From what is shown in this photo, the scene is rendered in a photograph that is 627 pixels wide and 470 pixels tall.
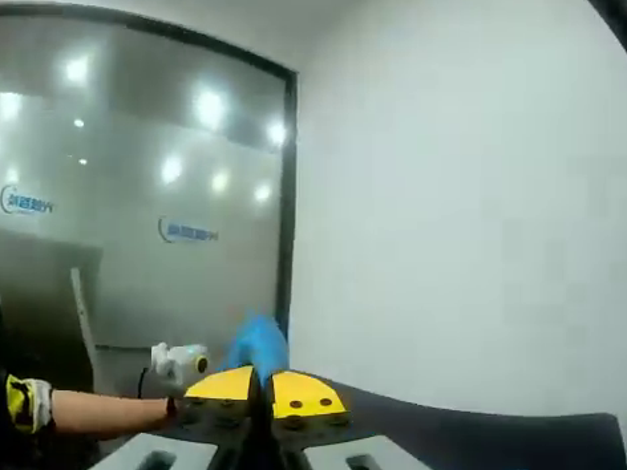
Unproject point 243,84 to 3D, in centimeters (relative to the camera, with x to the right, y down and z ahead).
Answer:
(-33.2, -78.3, 126.8)

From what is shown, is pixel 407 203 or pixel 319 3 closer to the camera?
pixel 407 203

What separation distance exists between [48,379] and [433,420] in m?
1.203

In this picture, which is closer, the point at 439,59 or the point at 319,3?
the point at 439,59

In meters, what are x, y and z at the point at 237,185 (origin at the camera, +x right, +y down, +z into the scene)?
(-0.323, -0.215, 1.157)

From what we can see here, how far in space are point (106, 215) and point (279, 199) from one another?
761 mm

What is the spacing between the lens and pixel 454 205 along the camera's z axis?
0.710 metres

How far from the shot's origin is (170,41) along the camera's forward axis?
1014mm

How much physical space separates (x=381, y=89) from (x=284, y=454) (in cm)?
113.1

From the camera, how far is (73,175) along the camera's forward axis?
0.708 meters

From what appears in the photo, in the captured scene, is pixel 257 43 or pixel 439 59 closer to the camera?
pixel 439 59

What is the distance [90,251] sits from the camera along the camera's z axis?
0.736 m

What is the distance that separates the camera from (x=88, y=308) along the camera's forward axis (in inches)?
27.71

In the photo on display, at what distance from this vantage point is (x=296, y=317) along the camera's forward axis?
115.2 cm

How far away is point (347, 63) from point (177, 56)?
811mm

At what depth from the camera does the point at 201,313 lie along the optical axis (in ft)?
3.222

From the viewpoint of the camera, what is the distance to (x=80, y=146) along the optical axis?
727 mm

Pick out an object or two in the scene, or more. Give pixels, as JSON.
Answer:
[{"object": "dark tabletop", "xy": [506, 433]}]
